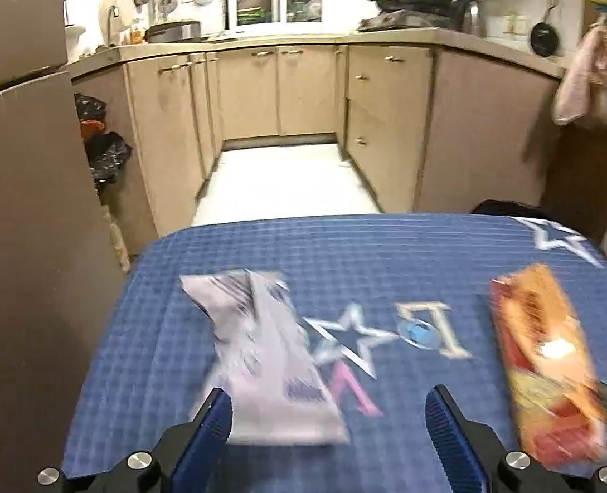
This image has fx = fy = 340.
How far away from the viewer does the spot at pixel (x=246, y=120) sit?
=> Around 2.290 metres.
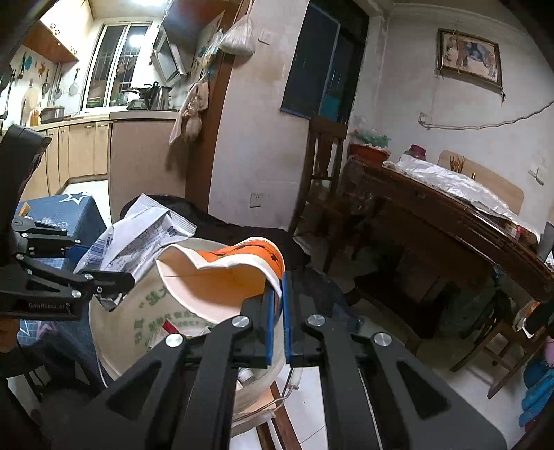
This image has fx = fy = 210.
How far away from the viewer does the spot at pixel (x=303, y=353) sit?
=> Around 0.068 metres.
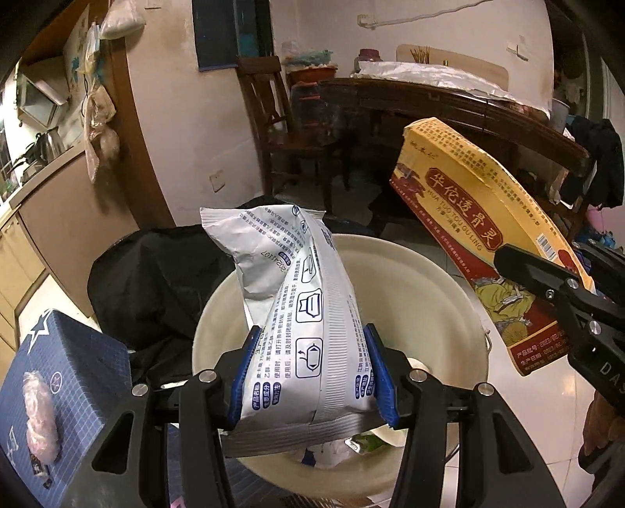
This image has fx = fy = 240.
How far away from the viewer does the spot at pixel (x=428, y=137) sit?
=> Around 0.106 metres.
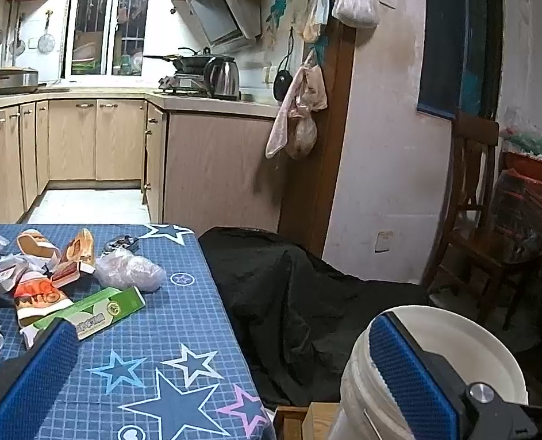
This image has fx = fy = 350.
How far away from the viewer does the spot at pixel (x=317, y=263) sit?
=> Around 1.291 metres.
